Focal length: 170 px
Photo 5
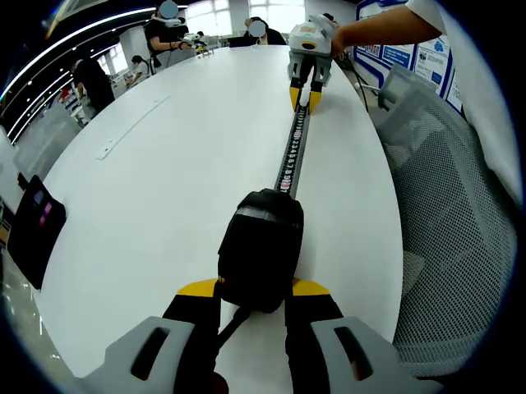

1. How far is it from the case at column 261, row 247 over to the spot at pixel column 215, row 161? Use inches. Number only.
7.3
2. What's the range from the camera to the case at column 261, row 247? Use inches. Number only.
3.3
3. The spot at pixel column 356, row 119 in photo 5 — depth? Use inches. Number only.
12.1
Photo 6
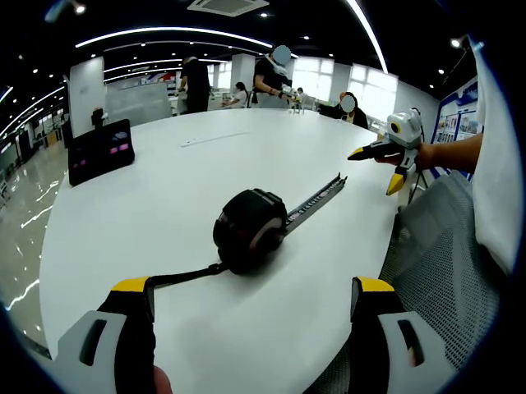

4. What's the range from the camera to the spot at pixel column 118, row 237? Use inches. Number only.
7.9
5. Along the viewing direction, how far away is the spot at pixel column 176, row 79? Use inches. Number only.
187.8
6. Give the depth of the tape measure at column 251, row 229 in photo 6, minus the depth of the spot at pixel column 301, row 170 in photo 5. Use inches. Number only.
-2.8
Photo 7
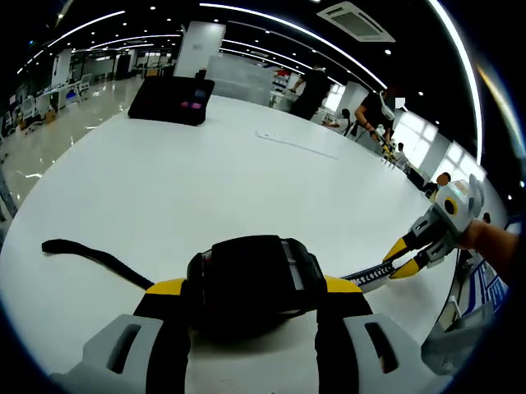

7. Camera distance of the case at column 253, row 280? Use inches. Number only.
2.8
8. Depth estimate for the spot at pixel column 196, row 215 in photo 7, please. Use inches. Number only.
7.6
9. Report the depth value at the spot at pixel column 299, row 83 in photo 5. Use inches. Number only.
11.1
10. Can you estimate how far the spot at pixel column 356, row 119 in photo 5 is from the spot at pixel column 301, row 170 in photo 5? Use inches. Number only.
8.8
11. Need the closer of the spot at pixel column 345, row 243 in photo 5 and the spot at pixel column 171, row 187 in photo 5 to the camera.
spot at pixel column 345, row 243 in photo 5
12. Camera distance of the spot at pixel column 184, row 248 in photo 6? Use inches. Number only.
8.3
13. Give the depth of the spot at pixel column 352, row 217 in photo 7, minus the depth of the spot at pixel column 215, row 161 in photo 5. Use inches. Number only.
2.3
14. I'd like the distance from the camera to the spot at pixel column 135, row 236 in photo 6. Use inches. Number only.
8.3
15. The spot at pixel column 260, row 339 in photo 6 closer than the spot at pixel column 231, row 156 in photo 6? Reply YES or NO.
YES
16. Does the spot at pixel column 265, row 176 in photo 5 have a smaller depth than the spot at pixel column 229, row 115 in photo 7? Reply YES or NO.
YES
